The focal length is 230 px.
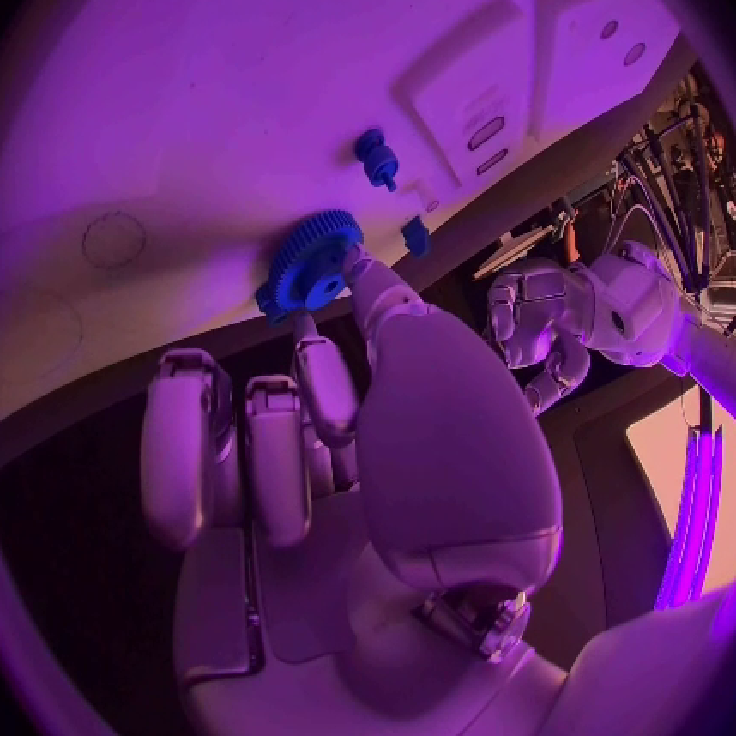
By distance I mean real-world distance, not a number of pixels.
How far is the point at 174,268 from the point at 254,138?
0.059 m

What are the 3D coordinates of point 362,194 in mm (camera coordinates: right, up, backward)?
(-3, 76, -112)

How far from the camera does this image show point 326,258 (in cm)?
11.6

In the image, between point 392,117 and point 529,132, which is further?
point 529,132

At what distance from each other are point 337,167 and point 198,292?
3.44 inches

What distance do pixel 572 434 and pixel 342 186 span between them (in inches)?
112.25

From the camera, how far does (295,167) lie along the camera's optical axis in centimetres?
7.3

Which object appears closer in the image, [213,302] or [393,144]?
[393,144]

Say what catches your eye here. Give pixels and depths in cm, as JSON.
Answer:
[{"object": "small blue peg", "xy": [376, 158], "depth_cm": 7.6}, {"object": "blue gear", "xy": [311, 263], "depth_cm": 11.7}]

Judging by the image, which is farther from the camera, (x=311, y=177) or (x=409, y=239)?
(x=409, y=239)

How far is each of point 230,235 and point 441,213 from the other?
0.179 m

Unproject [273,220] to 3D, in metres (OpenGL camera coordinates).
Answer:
(-0.044, 0.054, -0.093)

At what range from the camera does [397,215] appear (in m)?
0.154

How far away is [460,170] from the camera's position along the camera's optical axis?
0.118 metres

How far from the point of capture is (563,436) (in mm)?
1934

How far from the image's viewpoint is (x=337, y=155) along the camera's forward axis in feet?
0.256

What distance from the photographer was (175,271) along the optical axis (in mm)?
77

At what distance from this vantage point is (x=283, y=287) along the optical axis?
12.0 cm
